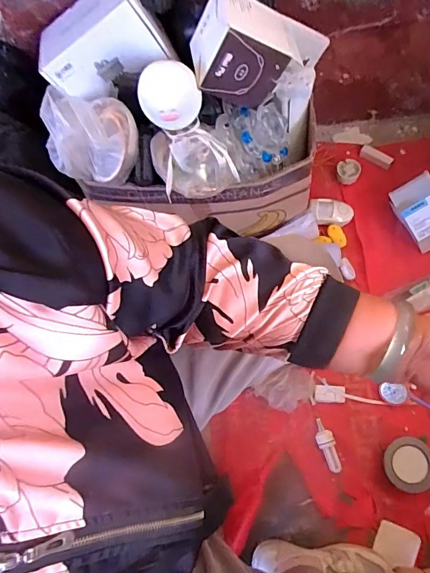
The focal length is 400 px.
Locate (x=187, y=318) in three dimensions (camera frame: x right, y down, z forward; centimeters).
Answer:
(-2.0, 2.9, 33.8)

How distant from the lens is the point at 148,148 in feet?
2.296

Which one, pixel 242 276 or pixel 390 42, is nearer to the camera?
pixel 242 276

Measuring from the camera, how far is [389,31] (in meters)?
0.833

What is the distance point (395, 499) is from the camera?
715 mm

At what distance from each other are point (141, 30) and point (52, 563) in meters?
0.742

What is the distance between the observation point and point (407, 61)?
0.902 m

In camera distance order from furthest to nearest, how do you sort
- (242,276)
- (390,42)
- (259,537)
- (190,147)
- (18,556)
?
(390,42)
(259,537)
(190,147)
(242,276)
(18,556)

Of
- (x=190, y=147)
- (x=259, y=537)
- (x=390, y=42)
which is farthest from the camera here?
(x=390, y=42)

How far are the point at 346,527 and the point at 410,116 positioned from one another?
3.232 ft

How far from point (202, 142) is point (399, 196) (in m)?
0.504

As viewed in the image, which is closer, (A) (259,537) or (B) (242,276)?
(B) (242,276)

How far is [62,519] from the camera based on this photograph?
8.25 inches

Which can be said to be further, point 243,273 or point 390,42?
point 390,42

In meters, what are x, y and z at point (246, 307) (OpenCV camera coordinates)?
(0.029, 0.019, 0.335)

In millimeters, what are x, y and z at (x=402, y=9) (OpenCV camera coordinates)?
(374, -539, 789)

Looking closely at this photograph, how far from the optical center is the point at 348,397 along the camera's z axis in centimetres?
79.9

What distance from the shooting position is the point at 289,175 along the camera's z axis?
0.729 m

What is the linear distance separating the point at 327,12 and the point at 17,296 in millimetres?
864

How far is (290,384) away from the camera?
77.4cm

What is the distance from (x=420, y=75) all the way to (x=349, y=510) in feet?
3.196

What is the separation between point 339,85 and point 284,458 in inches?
33.57

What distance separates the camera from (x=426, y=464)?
692 millimetres
